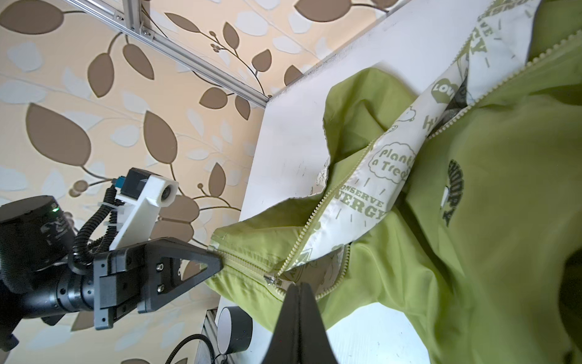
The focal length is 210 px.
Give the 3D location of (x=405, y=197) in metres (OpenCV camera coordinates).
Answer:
(0.132, 0.016, 0.234)

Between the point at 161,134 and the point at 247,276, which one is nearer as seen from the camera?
the point at 247,276

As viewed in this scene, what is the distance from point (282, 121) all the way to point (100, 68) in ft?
1.647

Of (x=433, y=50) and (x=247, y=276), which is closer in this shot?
(x=247, y=276)

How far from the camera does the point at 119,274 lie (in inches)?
8.54

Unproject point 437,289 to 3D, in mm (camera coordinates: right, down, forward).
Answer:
(124, 85, 172)

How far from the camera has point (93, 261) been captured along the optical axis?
8.83 inches

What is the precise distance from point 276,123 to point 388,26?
372mm

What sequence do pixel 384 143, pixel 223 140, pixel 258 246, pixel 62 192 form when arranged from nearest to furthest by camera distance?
pixel 384 143, pixel 258 246, pixel 62 192, pixel 223 140

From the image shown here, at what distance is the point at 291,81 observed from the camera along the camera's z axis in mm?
675

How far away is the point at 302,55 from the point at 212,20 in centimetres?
23.9

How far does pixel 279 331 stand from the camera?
6.8 cm

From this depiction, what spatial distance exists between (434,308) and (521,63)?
0.671 ft

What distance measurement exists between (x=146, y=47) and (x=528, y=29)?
0.822 m

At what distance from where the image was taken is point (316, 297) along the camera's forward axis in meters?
0.219

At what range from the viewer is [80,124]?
0.549 m

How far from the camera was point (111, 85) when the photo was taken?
22.93 inches

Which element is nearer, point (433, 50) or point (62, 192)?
point (433, 50)

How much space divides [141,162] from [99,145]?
0.318 feet

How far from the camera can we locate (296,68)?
61.0 centimetres

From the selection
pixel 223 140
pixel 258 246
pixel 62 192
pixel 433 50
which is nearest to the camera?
pixel 258 246

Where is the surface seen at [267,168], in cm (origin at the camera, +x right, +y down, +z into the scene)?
(-6.6, -3.8, 61.7)

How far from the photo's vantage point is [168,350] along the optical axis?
65.9cm
